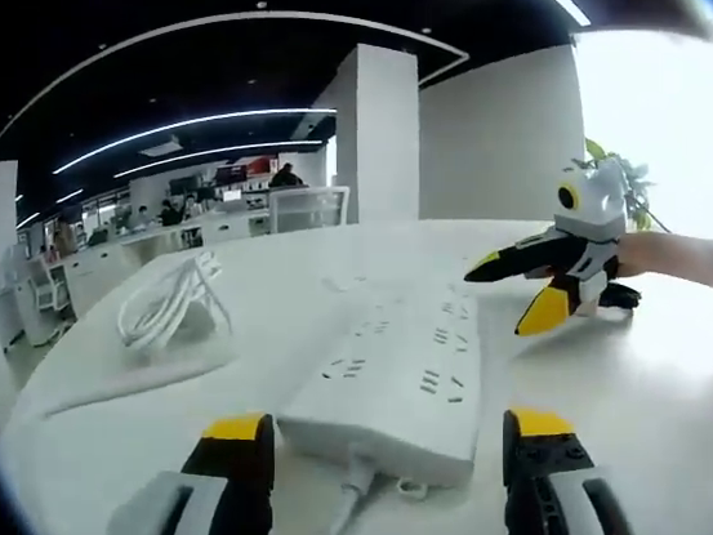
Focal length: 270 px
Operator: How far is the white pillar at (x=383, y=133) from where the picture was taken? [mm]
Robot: 2397 mm.
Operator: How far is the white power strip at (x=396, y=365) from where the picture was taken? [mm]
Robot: 129 mm.
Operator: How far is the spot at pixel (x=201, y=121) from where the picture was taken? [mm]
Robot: 3581 mm.
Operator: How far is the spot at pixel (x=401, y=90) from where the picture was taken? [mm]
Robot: 2306 mm.
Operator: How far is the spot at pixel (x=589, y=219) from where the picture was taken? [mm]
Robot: 181 mm.
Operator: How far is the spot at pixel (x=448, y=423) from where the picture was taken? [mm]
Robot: 95 mm.
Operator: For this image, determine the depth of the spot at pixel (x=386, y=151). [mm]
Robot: 2467 mm.
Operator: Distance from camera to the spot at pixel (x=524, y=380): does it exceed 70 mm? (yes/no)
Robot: Yes.
